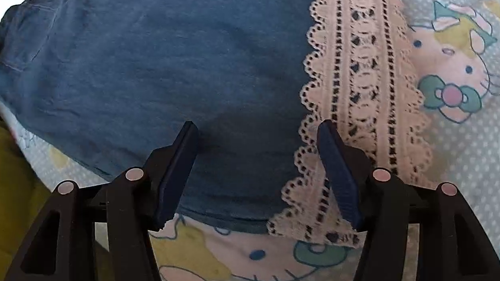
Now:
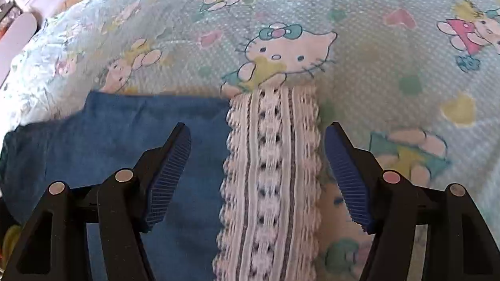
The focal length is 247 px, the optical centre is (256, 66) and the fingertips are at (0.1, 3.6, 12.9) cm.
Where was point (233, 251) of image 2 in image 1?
[326, 74]
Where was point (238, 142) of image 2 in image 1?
out of view
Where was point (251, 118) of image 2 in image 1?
out of view
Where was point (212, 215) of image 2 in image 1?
[297, 37]
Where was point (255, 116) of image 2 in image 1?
out of view
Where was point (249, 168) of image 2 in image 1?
out of view
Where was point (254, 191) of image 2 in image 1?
[347, 11]
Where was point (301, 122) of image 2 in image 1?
out of view
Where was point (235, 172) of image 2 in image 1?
out of view
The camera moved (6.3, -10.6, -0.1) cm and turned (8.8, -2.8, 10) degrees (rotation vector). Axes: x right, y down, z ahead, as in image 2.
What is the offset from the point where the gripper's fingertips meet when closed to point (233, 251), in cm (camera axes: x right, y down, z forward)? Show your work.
Match in image 1: (326, 74)
Lens distortion: too large to triangulate
Estimated depth ~ 13.4 cm
Right of the camera ~ -1.6 cm
Down from the camera ~ 12.7 cm
Offset = (right, down, depth) - fingertips = (-1.6, 12.7, 13.4) - (0.1, 3.6, 12.9) = (-1.7, 9.1, 0.5) cm
Between the fingers? no
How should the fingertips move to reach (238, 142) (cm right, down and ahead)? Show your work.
Match in image 1: out of view, so can't triangulate
Estimated depth ~ 17.9 cm
Right of the camera ~ -1.3 cm
Down from the camera ~ 5.7 cm
Offset = (right, down, depth) - fingertips = (-1.3, 5.7, 17.9) - (0.1, 3.6, 12.9) = (-1.4, 2.1, 5.0) cm
Between the fingers? no
